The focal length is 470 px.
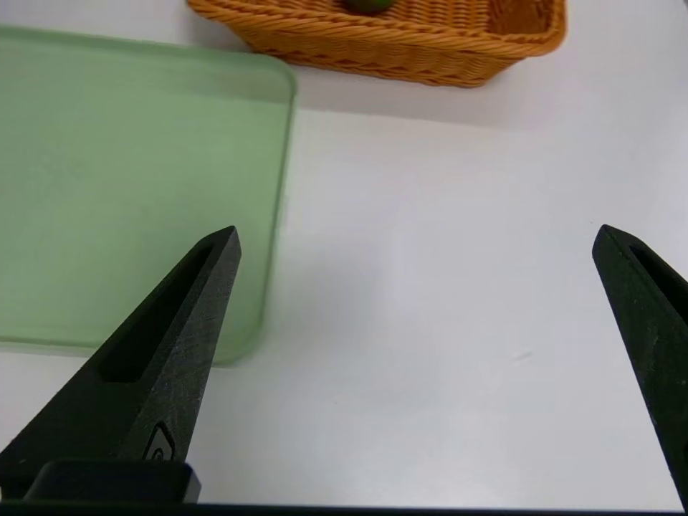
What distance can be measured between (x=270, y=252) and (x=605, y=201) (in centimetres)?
29.2

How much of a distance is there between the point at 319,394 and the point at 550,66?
376mm

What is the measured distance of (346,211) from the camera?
0.382 meters

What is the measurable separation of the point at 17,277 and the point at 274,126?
8.86 inches

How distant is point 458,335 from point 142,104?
32.5 centimetres

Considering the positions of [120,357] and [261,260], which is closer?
[120,357]

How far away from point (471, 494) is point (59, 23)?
0.520m

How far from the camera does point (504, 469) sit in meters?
0.322

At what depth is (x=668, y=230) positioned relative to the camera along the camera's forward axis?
388mm

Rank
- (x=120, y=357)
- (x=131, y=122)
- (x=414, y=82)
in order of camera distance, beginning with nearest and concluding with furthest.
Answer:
(x=120, y=357)
(x=131, y=122)
(x=414, y=82)

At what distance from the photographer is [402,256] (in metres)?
0.371

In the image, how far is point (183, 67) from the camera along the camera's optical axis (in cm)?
41.9

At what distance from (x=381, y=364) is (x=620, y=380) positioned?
187 mm

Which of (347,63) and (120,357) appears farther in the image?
(347,63)

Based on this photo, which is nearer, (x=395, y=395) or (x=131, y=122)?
(x=395, y=395)

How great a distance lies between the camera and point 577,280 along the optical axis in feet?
1.215

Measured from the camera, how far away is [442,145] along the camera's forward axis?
1.335 ft

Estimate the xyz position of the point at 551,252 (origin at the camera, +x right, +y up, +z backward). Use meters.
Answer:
(0.173, 0.004, -0.377)

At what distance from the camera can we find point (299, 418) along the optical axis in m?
0.330

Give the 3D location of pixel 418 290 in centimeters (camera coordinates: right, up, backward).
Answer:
(5.9, -2.6, -36.3)

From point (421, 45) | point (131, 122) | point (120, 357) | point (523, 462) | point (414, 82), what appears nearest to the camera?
point (120, 357)

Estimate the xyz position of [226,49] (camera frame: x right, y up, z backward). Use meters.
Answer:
(-0.106, 0.190, -0.431)

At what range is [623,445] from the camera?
0.329 metres
